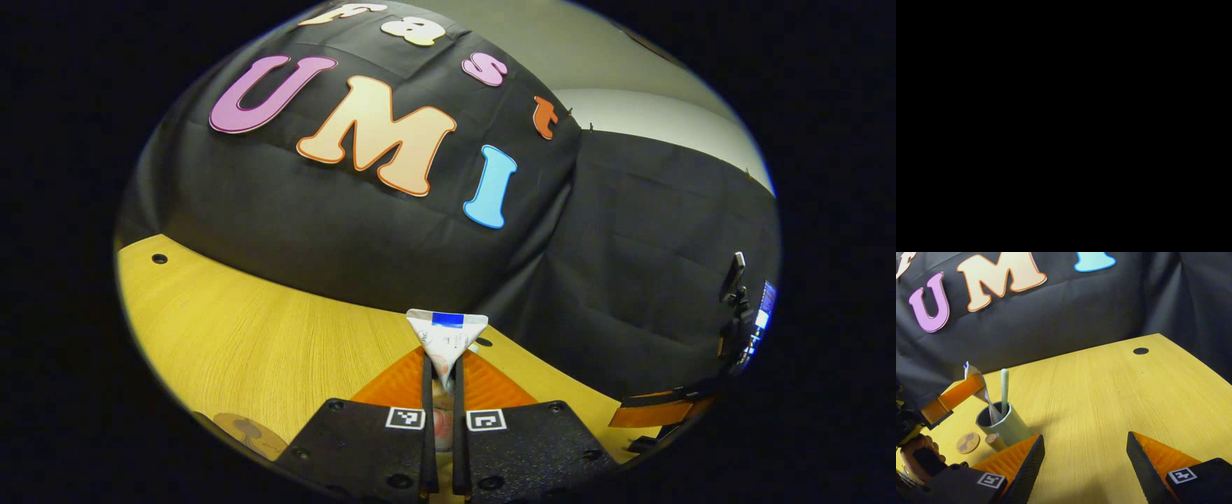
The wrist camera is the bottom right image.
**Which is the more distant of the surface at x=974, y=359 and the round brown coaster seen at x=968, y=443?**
The surface at x=974, y=359

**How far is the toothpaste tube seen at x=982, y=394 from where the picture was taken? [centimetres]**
26.3 centimetres

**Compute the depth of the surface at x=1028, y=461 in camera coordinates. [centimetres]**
10.6 centimetres

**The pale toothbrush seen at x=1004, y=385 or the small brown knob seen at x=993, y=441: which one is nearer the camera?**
The small brown knob

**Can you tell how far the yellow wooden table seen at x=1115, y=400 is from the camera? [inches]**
13.1 inches

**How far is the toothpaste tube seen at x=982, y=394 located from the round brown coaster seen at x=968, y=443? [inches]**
7.8 inches

